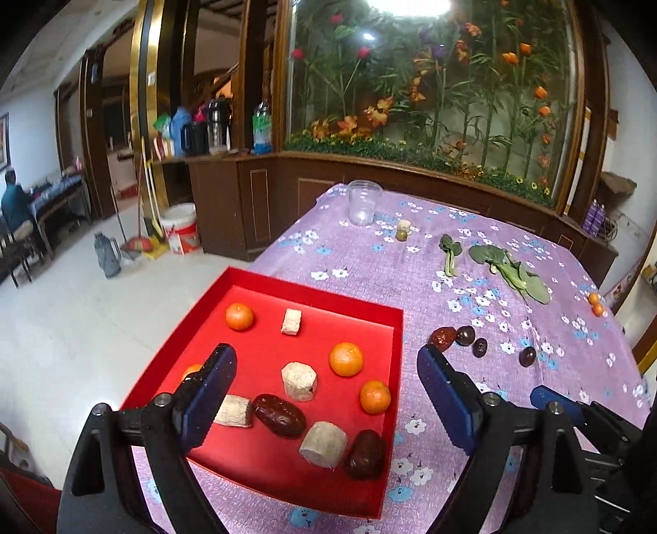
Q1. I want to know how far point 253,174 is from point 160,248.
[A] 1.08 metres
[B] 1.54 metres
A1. A

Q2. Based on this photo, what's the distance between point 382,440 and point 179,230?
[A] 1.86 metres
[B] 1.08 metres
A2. A

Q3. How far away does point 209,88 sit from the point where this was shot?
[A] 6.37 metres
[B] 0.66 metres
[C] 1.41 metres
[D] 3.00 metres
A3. C

